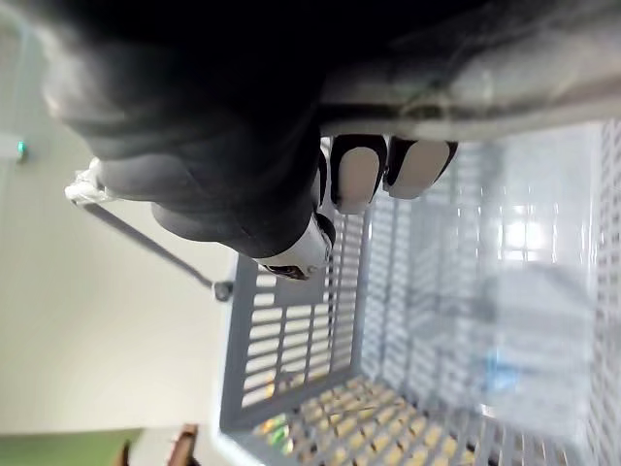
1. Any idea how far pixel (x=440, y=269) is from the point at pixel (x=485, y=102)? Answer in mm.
263
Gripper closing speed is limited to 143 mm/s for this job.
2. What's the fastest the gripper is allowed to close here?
The gripper may close at no more than 143 mm/s.
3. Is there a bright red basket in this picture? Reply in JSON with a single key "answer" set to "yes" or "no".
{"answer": "no"}
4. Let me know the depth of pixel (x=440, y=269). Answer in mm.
299
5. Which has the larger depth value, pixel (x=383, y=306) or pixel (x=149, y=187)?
pixel (x=383, y=306)
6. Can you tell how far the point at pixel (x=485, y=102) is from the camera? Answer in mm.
62
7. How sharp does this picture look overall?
The picture looks rather soft and blurry, especially in the background.
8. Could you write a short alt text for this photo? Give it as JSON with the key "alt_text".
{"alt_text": "Close view of dark and white robotic fingers above a pale grey slatted plastic basket"}
